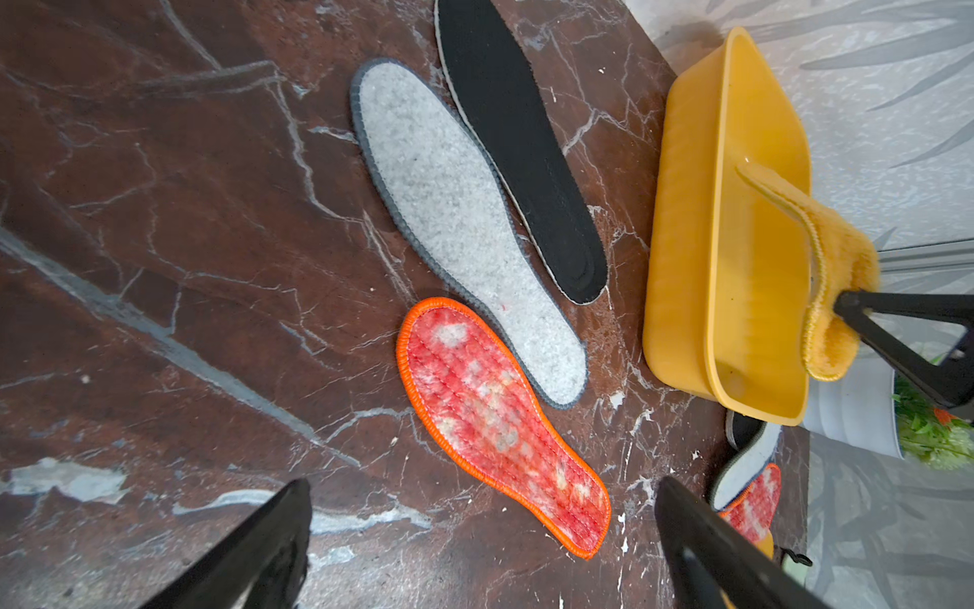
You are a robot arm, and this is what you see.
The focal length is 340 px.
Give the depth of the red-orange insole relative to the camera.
~23.4 centimetres.

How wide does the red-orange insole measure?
~7.2 centimetres.

